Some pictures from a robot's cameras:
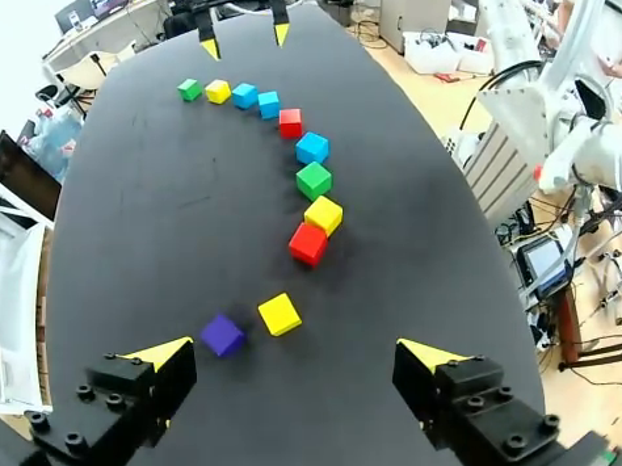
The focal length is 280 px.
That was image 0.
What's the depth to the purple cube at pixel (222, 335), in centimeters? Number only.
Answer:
24.6
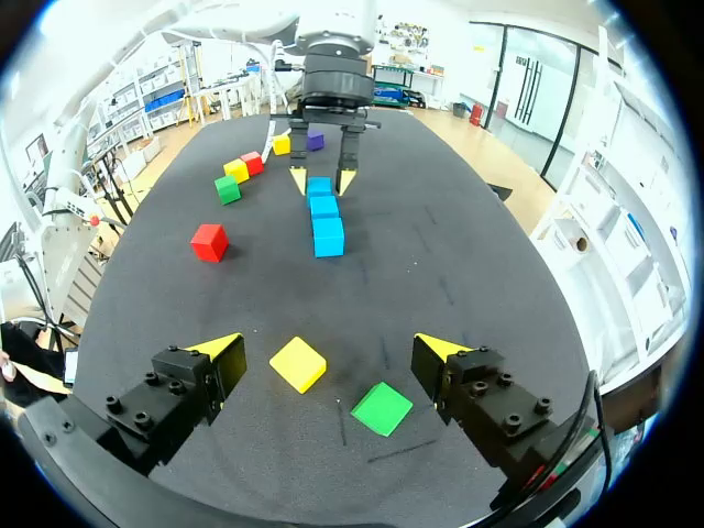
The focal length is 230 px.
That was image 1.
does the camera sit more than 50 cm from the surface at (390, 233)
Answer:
no
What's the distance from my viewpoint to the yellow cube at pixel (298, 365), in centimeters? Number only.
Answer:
14.8
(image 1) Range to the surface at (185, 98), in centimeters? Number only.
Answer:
263.2
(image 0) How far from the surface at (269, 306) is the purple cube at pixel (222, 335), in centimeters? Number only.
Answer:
5.5
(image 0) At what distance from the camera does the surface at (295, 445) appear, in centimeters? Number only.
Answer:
21.9
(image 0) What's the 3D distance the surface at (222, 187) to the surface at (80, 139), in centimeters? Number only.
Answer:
45.2
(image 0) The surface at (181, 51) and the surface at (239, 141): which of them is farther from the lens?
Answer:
surface at (181, 51)
